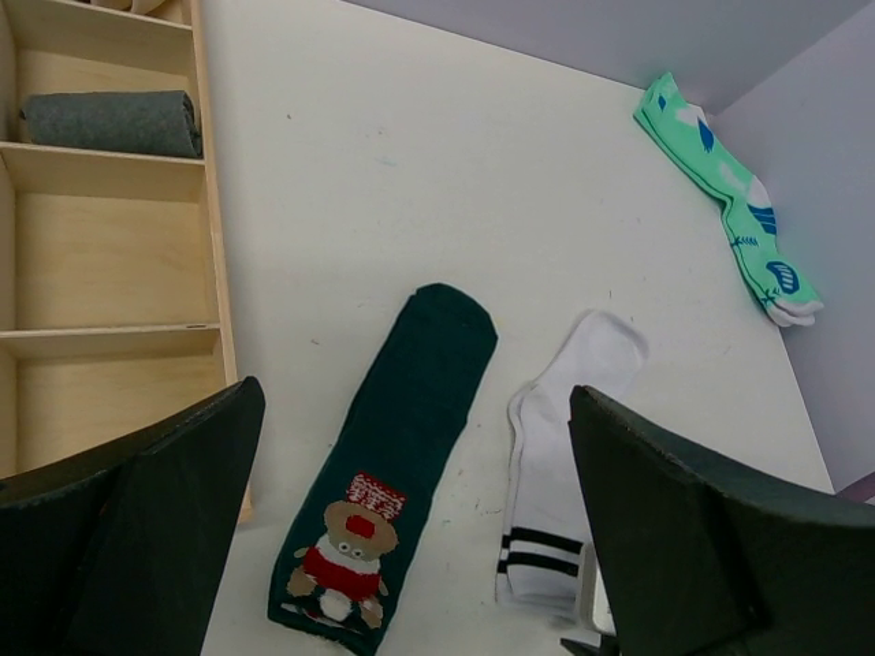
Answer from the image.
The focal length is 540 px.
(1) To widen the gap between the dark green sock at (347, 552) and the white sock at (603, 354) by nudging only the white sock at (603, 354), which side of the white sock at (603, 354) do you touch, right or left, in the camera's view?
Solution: left
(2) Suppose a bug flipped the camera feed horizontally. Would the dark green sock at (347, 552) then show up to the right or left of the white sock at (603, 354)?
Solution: right
